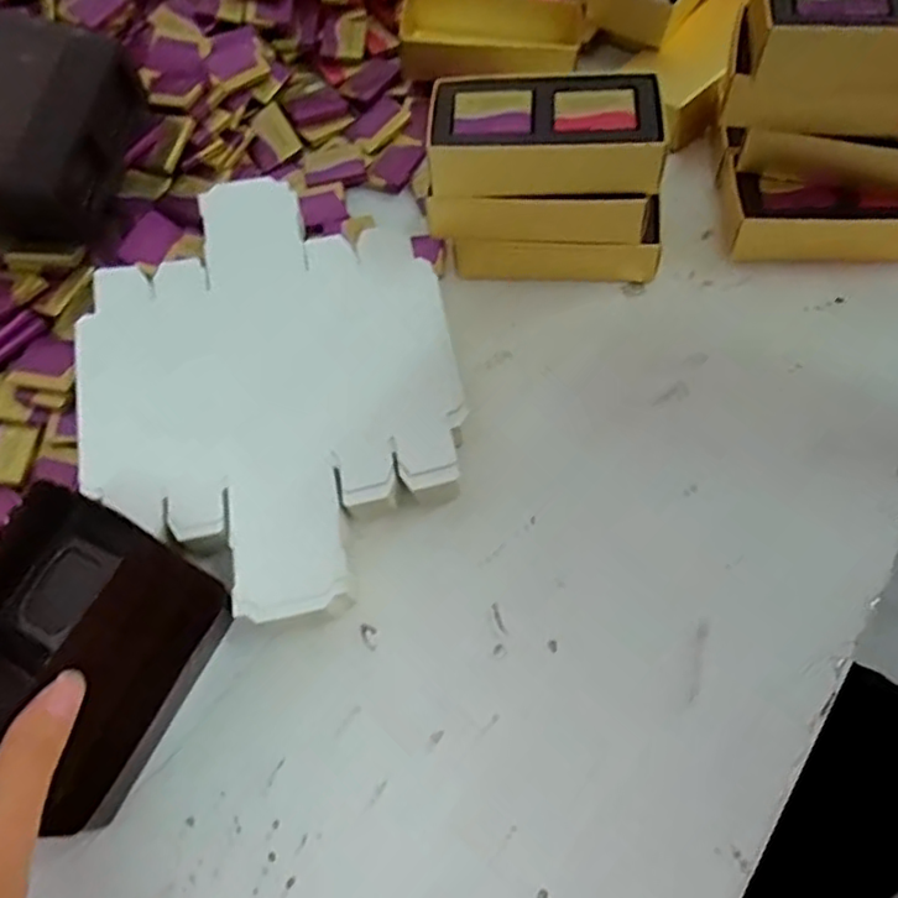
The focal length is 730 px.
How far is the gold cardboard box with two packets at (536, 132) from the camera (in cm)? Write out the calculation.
Endpoints: (426, 139), (665, 133)
True size ~ 12.1 cm
Size in the image = sqrt((665 - 426)**2 + (139 - 133)**2) = 239 px
Distance from the camera = focal length * true size / size in the image = 730 * 12.1 / 239 = 37.0 cm
